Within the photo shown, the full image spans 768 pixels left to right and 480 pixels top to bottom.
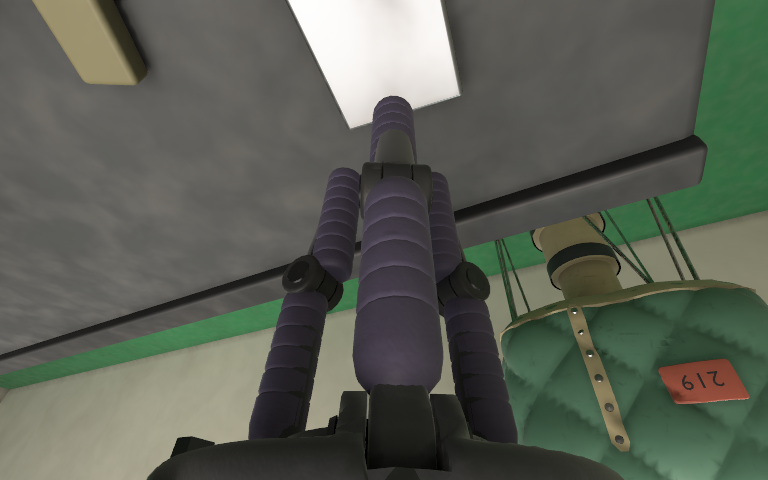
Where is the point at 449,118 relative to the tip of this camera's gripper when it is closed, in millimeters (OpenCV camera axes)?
(44, -64, 119)

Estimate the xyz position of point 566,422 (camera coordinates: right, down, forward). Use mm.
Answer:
(219, 219, 421)

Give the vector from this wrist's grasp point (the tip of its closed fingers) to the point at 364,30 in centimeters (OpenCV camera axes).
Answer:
(-1.3, -9.4, 6.5)

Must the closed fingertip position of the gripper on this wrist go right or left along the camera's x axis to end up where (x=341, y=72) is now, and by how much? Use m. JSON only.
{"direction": "left", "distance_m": 0.028}

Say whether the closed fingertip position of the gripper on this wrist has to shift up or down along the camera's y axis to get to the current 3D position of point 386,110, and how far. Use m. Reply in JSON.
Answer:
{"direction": "up", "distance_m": 0.019}

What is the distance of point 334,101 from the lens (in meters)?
0.227

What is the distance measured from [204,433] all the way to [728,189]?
9.454ft

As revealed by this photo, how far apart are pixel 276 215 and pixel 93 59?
0.539 ft

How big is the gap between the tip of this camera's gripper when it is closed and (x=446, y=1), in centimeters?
13.3

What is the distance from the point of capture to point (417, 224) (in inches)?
2.59

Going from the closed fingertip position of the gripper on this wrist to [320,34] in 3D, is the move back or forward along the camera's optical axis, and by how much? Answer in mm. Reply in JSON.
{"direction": "forward", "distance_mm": 67}

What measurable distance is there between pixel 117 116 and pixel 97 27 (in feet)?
0.260

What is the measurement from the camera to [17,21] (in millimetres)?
211

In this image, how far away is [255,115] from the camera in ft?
0.827

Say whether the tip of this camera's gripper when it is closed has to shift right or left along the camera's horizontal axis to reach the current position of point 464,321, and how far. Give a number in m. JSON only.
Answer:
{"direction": "right", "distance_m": 0.021}

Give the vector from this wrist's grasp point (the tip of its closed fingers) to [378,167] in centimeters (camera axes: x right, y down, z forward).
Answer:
(-0.3, 0.5, -5.0)

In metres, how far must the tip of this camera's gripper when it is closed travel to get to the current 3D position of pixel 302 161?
0.171

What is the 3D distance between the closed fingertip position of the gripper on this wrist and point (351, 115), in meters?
0.123

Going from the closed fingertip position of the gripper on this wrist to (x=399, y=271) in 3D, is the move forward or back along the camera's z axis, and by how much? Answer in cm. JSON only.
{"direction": "back", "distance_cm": 7.3}

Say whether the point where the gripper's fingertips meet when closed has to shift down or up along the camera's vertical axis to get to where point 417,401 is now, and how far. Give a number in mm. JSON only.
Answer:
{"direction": "down", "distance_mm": 43}
